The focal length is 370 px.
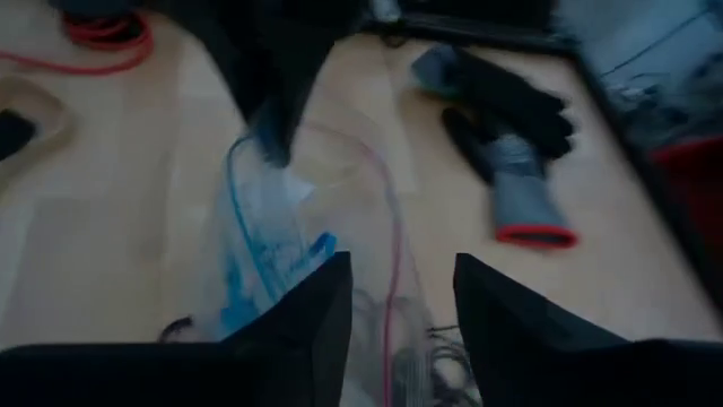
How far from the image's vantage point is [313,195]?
1.061 feet

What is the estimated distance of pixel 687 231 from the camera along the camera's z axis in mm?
412

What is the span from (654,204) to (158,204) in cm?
53.2

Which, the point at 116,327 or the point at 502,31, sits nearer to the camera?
the point at 116,327

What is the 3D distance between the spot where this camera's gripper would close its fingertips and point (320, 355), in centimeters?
4.7

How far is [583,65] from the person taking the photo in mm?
532

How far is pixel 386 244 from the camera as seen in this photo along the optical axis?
1.044ft

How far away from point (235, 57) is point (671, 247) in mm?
496

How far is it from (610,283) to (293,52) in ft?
1.252

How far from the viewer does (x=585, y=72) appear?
0.527 metres

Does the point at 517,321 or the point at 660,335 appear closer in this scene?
the point at 517,321

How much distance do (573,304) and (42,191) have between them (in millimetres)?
446

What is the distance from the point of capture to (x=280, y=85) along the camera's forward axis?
0.457 ft

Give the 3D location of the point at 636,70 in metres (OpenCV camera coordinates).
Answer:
(1.418, -0.704, 1.896)

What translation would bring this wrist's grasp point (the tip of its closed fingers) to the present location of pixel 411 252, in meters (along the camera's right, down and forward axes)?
(0.031, 0.022, 0.212)

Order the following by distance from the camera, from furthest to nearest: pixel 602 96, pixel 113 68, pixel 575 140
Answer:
pixel 602 96 → pixel 575 140 → pixel 113 68

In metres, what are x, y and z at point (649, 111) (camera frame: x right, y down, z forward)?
(1.451, -0.481, 1.855)

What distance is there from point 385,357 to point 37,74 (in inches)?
14.58

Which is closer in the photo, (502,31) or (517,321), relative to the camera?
(517,321)

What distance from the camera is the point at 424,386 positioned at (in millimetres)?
267

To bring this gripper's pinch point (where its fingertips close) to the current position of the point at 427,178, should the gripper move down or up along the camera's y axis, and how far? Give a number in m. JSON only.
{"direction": "up", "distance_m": 0.046}

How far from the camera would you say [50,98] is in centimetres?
28.7

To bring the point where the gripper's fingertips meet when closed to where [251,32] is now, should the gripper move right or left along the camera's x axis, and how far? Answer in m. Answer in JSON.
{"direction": "left", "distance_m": 0.051}

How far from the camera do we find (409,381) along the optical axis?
26.6 cm

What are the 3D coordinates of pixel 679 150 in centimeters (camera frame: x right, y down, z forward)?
(94.3, -16.4, 108.9)

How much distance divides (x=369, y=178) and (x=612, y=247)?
0.272m

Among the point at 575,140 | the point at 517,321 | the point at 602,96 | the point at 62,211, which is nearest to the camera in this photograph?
the point at 517,321
